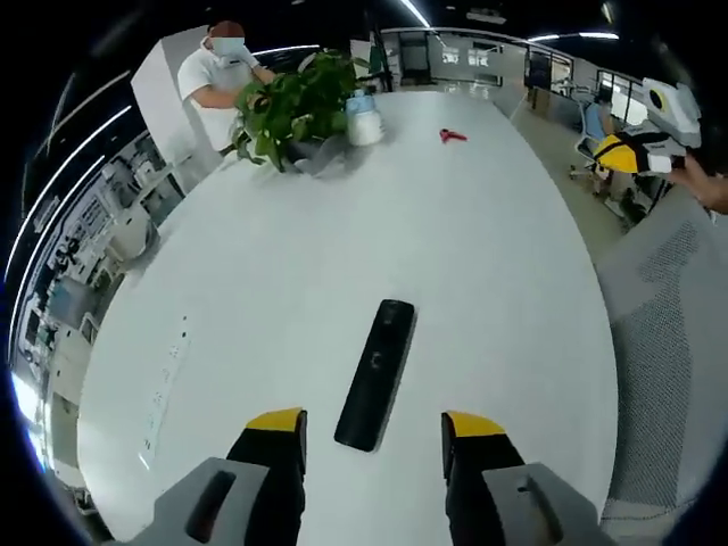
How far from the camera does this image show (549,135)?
6.095 ft

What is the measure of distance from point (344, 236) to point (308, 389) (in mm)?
215

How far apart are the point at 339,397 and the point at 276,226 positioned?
0.307 metres

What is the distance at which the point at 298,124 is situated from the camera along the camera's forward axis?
0.411 metres

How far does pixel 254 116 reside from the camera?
38.5 centimetres

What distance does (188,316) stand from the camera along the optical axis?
302 millimetres

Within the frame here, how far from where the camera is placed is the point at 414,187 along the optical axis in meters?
0.388

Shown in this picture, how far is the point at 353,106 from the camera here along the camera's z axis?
17.01 inches

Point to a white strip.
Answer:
(162, 387)

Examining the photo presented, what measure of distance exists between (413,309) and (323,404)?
0.431 feet

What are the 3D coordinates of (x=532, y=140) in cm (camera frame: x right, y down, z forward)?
(174.6, -170.2, 186.0)

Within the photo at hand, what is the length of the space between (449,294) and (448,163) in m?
0.325

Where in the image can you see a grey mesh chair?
(671, 329)

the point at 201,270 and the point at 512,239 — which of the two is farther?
the point at 201,270

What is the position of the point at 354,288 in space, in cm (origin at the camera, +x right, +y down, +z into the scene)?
(-2.7, -0.5, 28.2)

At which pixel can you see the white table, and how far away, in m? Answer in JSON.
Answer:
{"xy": [341, 240], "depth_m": 0.333}

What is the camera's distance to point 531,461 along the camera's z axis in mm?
145

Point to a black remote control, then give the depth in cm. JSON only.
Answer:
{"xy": [378, 373], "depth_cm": 21.2}

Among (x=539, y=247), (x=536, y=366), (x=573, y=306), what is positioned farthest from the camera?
(x=539, y=247)

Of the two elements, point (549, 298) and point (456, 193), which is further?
point (456, 193)

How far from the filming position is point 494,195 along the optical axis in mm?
352
